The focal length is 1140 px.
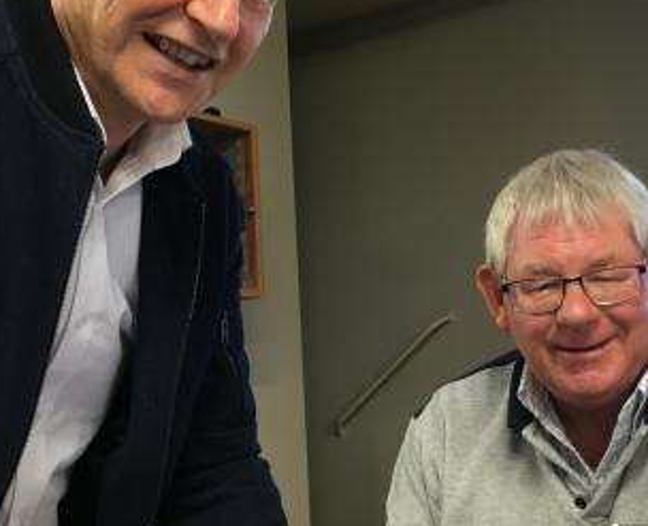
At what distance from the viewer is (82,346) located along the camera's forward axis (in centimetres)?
98

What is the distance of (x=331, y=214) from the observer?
4.99m

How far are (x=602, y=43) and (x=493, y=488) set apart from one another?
10.3ft

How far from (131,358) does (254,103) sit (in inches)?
117

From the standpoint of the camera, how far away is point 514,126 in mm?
4483

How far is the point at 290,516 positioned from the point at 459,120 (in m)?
1.77

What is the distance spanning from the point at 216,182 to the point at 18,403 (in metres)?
0.35

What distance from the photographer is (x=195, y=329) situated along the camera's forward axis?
110 centimetres

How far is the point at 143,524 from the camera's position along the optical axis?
105cm

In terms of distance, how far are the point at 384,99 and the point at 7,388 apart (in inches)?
162

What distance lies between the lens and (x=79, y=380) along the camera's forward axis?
3.26ft

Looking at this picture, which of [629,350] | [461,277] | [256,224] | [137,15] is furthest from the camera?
[461,277]

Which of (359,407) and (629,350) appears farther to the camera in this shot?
(359,407)

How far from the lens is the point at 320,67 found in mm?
5103

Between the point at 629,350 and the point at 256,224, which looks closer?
the point at 629,350

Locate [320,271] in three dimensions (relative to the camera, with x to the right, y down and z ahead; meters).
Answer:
(-0.01, 0.04, 5.00)

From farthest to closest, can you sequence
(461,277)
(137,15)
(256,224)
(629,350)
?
(461,277), (256,224), (629,350), (137,15)

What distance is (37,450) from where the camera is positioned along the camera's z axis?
0.96m

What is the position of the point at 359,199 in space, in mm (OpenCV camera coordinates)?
(152, -276, 4908)

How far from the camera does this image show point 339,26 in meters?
5.00

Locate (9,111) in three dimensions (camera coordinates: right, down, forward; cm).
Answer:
(-25, -12, 89)

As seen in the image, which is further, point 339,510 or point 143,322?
point 339,510

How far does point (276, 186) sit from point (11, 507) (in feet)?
10.1
